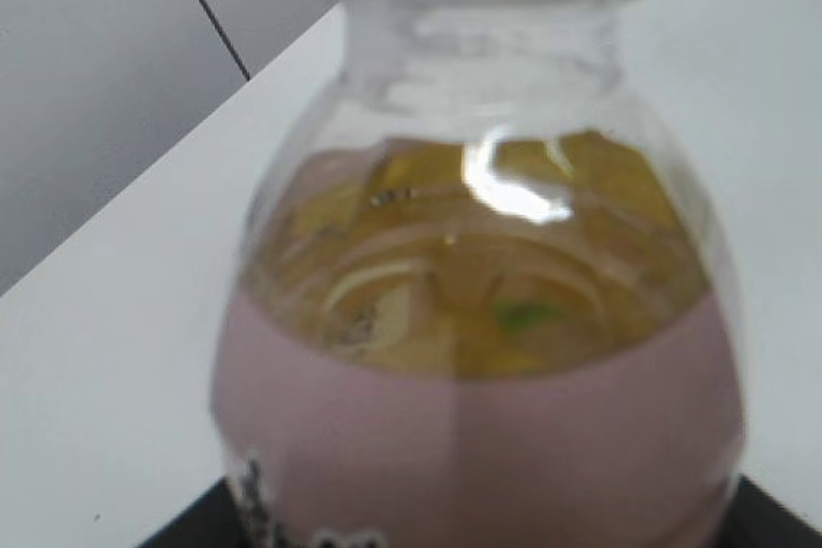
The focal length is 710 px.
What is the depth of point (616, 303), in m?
0.295
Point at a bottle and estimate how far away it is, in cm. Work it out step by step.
Location: (450, 228)
Edges: (238, 279), (731, 279)
Apparent span = 731 - 238 = 493 px
Physical span ≈ 24.1 cm
Depth = focal length · physical span / apparent span = 710 · 24.1 / 493 = 34.7 cm
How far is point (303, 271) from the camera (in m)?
0.358
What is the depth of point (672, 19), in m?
0.416
